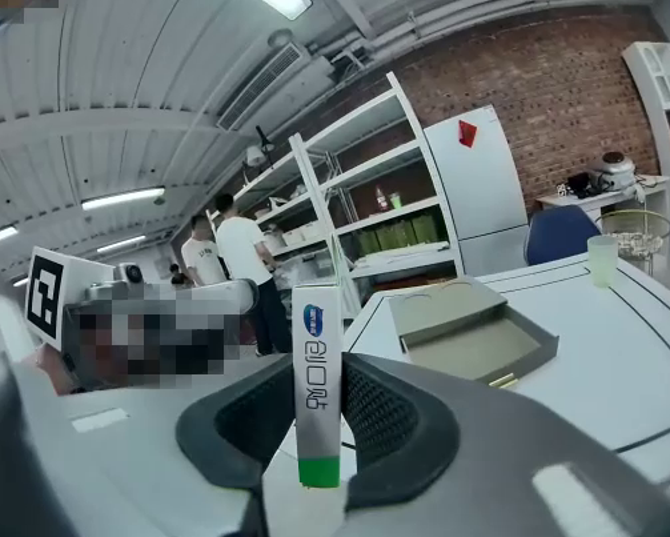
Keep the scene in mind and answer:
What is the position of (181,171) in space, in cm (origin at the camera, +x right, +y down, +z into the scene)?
(-260.5, -163.9, 265.5)

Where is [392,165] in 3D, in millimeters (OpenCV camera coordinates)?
(573, -993, 1797)

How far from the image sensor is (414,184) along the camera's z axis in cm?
190.7

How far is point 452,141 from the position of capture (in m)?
1.151

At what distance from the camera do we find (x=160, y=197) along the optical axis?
2.573m

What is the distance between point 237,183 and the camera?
3055mm

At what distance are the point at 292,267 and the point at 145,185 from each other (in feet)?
10.030

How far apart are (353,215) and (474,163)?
137.5cm

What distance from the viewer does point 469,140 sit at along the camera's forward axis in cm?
109.3

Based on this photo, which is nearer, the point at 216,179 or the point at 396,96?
the point at 396,96

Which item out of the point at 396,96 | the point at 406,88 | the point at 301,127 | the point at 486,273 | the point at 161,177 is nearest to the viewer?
the point at 396,96

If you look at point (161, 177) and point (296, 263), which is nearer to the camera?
point (296, 263)

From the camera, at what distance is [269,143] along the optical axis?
192.8 cm

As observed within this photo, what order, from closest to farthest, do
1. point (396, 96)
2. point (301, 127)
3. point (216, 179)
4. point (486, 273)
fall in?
point (396, 96), point (486, 273), point (301, 127), point (216, 179)

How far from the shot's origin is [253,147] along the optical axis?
194.7 cm

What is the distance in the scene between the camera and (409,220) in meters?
1.712

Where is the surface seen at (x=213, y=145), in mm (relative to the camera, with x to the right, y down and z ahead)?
(-1845, -1870, 2448)

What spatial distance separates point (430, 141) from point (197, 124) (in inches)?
93.58

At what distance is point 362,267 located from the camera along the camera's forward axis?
1847 mm

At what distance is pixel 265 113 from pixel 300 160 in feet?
3.017

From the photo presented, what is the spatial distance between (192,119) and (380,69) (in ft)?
7.005

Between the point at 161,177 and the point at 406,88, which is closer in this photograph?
the point at 406,88

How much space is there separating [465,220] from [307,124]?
2.140m
